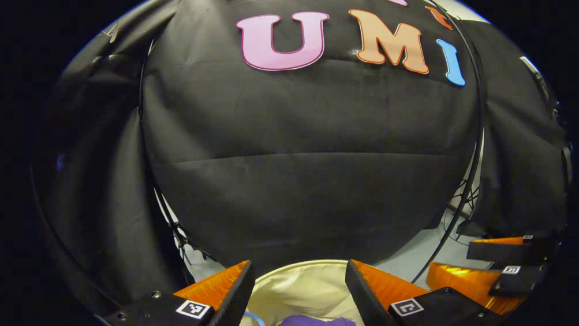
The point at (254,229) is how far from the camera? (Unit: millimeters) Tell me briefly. Estimated at 602 mm.
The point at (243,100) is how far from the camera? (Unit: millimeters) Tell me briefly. Estimated at 478 mm.
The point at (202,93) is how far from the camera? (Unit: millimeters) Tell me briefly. Estimated at 456 mm.
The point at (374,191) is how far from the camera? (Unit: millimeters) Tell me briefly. Estimated at 601 mm.
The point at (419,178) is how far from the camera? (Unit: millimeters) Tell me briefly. Estimated at 595 mm.
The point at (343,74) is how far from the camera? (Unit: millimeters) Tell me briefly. Estimated at 474 mm.
